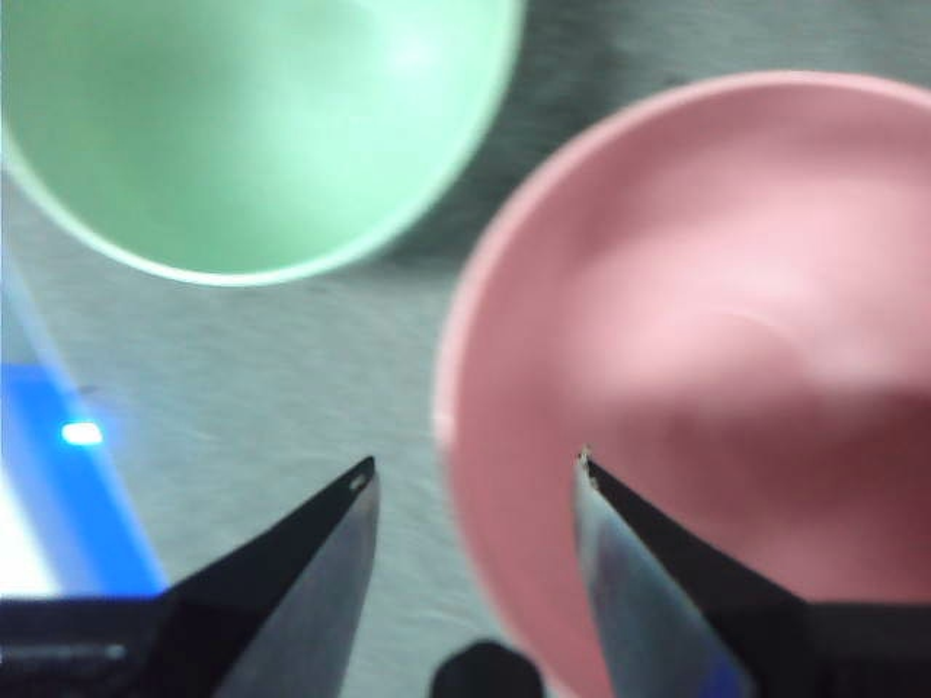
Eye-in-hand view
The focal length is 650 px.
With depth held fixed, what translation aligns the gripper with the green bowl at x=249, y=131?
Left: 8.3 cm and up: 5.9 cm.
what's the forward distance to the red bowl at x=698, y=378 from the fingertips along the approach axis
Approx. 9.0 cm.
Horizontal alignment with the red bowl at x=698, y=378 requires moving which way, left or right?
Right.
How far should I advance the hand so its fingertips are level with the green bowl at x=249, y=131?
Approx. 14.6 cm.
